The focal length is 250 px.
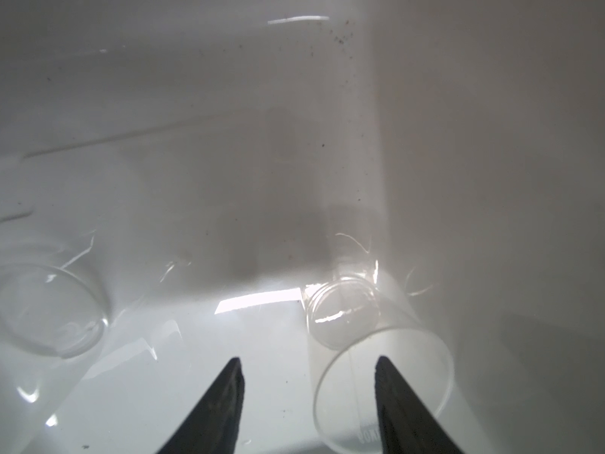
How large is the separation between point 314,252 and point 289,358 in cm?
5.9

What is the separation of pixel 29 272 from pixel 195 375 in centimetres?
8.6

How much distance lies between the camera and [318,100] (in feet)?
0.34

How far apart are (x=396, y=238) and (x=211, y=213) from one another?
8.8cm

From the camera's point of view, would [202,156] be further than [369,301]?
No

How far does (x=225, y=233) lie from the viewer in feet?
0.38

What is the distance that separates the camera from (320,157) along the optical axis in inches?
4.34

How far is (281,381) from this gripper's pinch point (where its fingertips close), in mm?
57

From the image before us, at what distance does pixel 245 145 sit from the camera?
106mm

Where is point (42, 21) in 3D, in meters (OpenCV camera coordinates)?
(-0.089, -0.066, 0.090)

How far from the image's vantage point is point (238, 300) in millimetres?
126

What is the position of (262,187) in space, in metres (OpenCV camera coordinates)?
(-0.017, -0.016, 0.111)

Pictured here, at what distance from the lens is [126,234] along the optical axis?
0.11 m

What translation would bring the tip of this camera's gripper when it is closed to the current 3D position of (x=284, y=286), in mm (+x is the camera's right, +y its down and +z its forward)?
(-10, -24, 32)

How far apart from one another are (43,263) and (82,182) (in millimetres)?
39

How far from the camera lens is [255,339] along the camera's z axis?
0.13 metres

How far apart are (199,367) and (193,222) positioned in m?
0.07

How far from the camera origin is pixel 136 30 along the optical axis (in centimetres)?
9.2

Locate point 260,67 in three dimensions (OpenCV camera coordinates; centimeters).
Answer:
(-1.6, -5.7, 9.9)

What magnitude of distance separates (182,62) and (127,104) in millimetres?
26

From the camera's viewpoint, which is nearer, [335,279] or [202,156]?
[202,156]

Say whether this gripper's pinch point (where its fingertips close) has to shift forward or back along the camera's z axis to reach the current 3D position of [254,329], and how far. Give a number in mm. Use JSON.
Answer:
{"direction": "forward", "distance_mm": 37}

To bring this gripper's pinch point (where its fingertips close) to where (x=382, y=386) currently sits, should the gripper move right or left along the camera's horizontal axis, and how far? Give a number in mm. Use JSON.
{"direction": "right", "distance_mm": 26}

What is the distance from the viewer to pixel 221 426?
0.07 metres

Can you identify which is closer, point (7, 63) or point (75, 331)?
point (7, 63)
